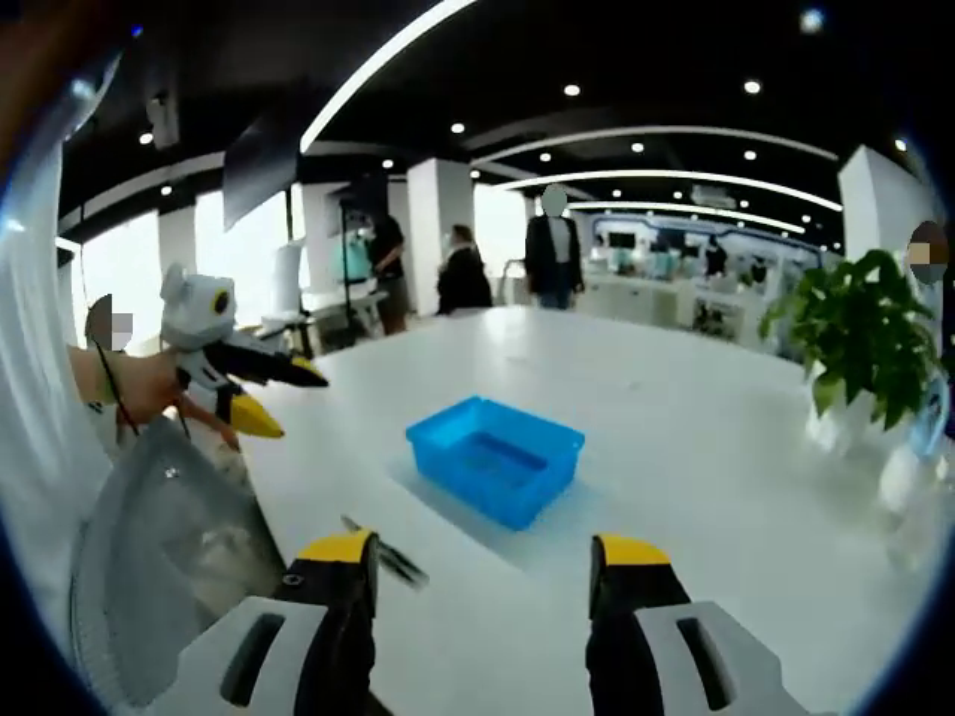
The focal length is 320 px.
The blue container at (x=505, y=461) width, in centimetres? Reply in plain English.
For the blue container at (x=505, y=461), the width is 18.1 cm.

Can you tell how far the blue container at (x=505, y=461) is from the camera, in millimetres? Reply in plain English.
The estimated depth of the blue container at (x=505, y=461) from the camera is 374 mm.

